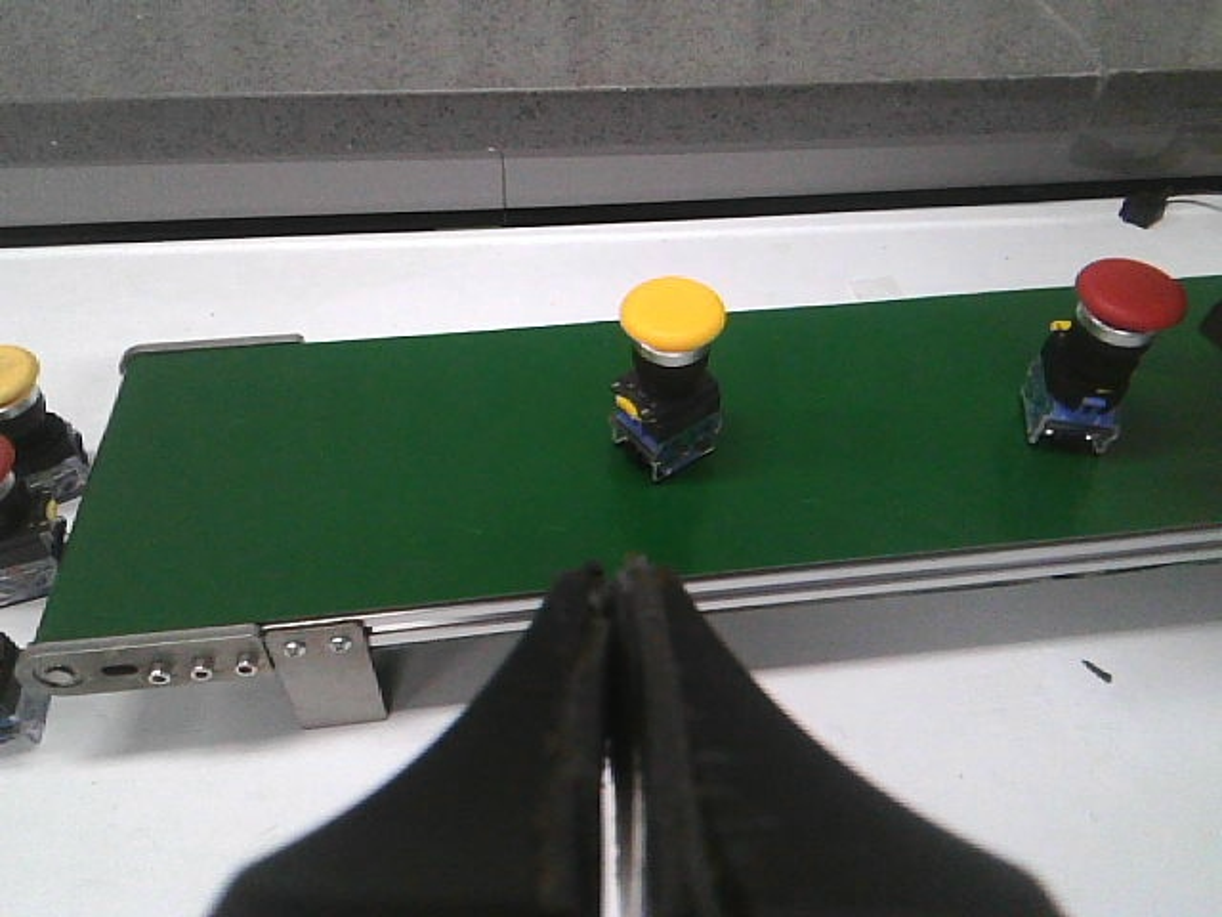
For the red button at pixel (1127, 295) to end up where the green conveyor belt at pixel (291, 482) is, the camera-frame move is 312mm left, 70mm down and 26mm forward.
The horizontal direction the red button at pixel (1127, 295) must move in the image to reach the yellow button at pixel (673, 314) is left.
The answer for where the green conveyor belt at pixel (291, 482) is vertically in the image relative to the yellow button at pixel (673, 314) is down.
